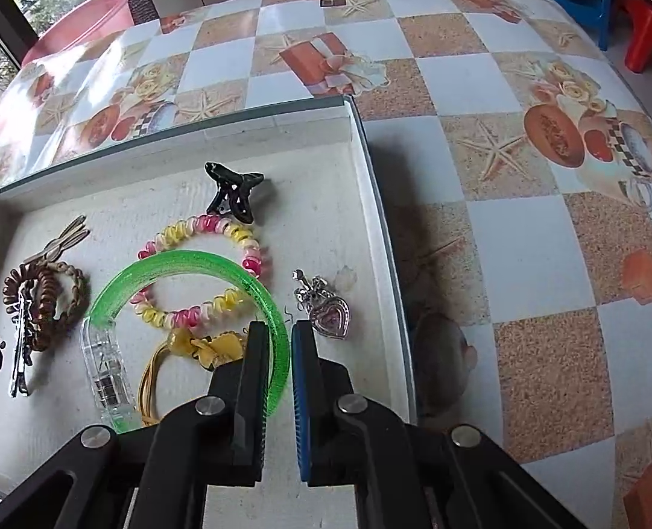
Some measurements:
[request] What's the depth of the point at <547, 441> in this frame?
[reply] 12.9 centimeters
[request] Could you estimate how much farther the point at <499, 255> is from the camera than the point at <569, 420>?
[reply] 3.9 centimeters
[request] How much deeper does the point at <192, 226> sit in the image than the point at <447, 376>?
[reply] 3.6 centimeters
